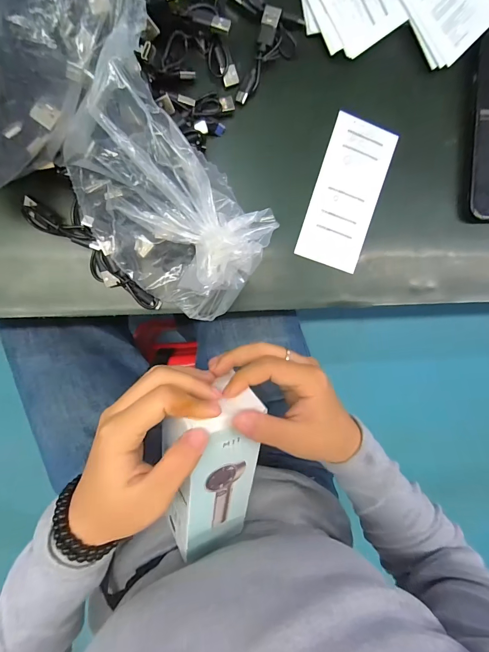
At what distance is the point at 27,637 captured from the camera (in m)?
0.23

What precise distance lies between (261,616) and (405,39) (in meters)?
0.42

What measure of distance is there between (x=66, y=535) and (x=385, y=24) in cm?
43.0

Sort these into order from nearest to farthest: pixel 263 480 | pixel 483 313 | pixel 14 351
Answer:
1. pixel 263 480
2. pixel 14 351
3. pixel 483 313

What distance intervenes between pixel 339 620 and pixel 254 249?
221 millimetres

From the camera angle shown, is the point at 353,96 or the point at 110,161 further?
the point at 353,96

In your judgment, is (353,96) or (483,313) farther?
(483,313)

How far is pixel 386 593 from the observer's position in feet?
0.70

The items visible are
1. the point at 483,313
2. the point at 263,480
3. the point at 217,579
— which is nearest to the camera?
the point at 217,579

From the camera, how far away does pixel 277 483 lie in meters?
0.37

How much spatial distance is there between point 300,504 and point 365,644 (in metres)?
0.18

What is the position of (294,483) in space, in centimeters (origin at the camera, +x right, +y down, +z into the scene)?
(5.7, 17.8, 37.7)

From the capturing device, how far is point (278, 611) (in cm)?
19.7

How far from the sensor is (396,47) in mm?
266

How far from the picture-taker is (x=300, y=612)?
195 mm

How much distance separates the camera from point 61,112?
0.20m

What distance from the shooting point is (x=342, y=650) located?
180 mm

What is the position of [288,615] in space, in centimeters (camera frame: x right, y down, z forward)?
(2.6, 16.8, 19.4)

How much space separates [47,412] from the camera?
0.43 metres

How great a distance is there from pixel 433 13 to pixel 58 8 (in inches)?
10.71

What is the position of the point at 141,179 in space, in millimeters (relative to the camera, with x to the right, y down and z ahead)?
(-59, -83, 190)

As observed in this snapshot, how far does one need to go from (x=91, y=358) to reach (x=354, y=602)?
41.1cm

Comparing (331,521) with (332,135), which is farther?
(331,521)
